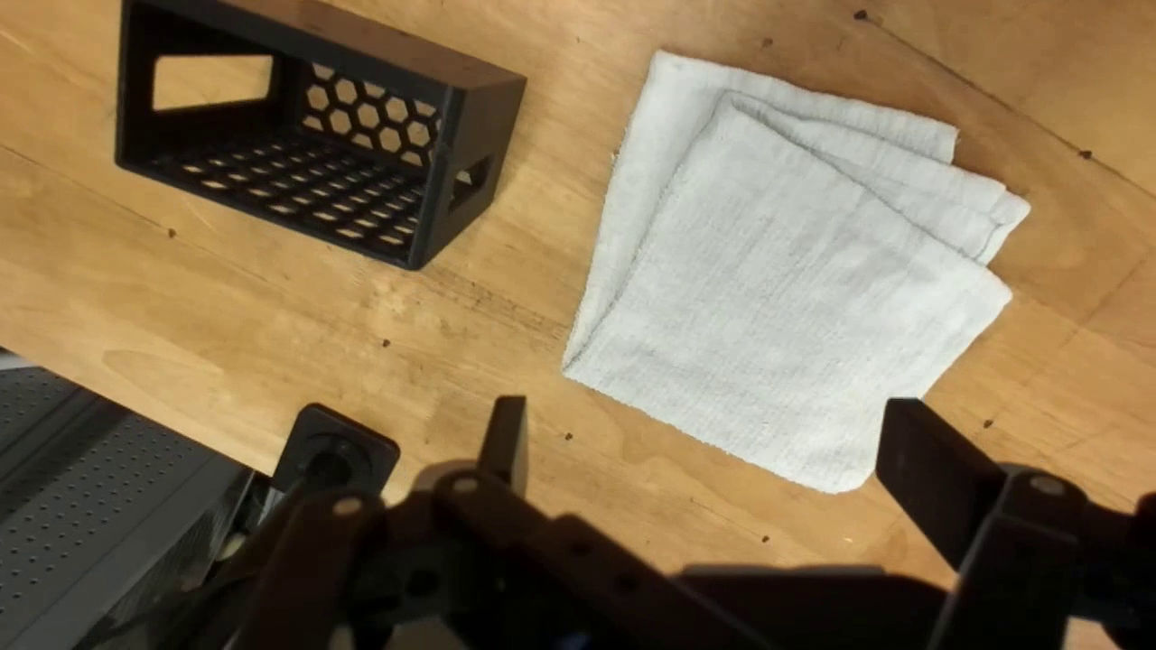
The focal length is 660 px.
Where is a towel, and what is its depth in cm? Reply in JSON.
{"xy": [792, 296], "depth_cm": 40.4}
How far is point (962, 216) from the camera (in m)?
0.37
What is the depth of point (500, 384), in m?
0.45
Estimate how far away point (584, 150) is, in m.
0.38
